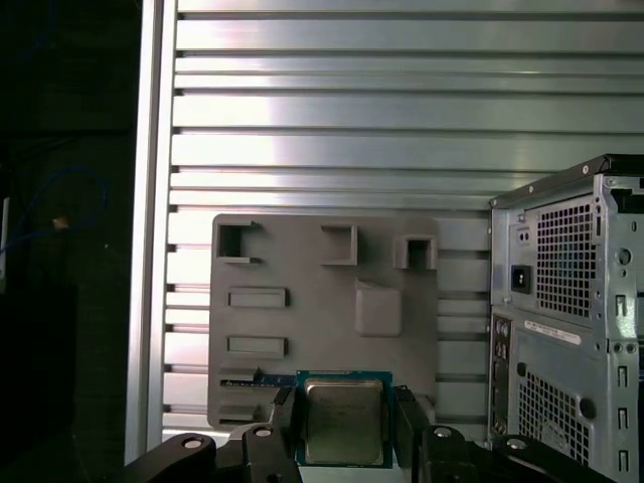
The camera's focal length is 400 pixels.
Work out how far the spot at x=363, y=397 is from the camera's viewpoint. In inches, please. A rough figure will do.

about 6 in

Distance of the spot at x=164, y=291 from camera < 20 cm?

no

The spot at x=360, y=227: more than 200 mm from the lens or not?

yes

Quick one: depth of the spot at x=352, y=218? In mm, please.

about 390 mm

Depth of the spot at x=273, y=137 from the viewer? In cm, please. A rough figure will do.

about 40 cm

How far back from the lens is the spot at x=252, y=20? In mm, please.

about 404 mm

